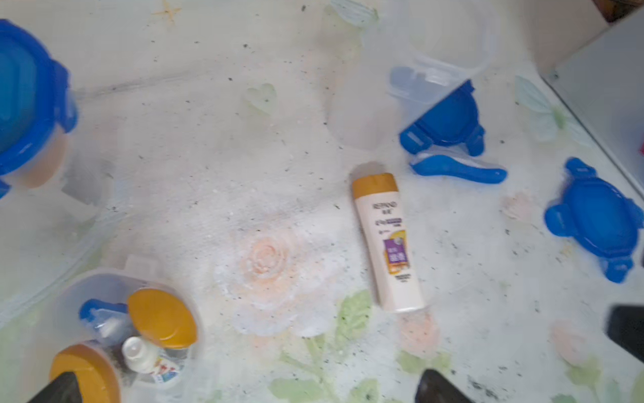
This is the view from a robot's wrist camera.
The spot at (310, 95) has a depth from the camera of 374 mm.
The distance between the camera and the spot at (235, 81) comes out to 348 mm.
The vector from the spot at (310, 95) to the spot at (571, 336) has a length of 344 mm.
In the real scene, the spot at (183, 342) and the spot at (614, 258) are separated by 457 mm, point to point.
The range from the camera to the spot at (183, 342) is 160 mm.
